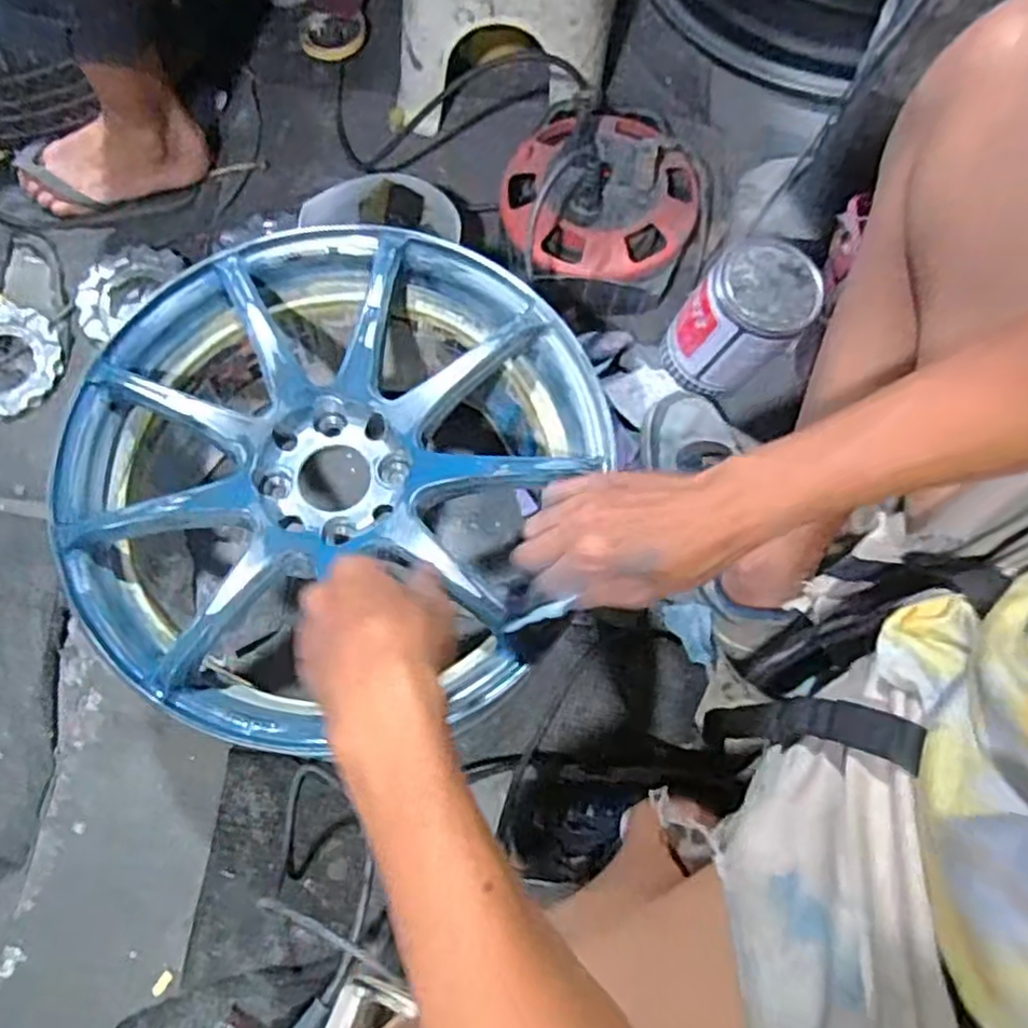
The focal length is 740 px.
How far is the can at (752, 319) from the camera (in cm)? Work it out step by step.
Edges: (800, 250), (685, 389)
Real size ≈ 17.8 cm
Size in pixels = √((800 − 685)² + (389 − 250)²) = 180 px
Distance = focal length × real size / size in pixels = 740 × 17.8 / 180 = 73.2 cm
